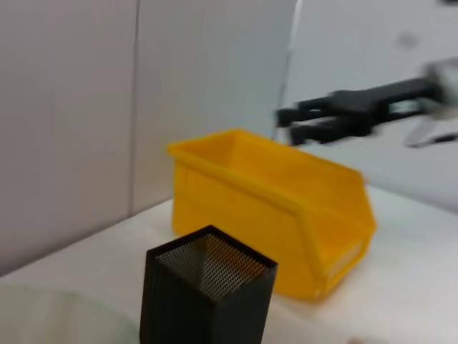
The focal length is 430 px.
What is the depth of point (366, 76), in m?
0.780
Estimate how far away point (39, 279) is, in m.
0.439
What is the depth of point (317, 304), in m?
0.465
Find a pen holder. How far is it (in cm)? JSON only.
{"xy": [209, 284], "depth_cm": 36.9}
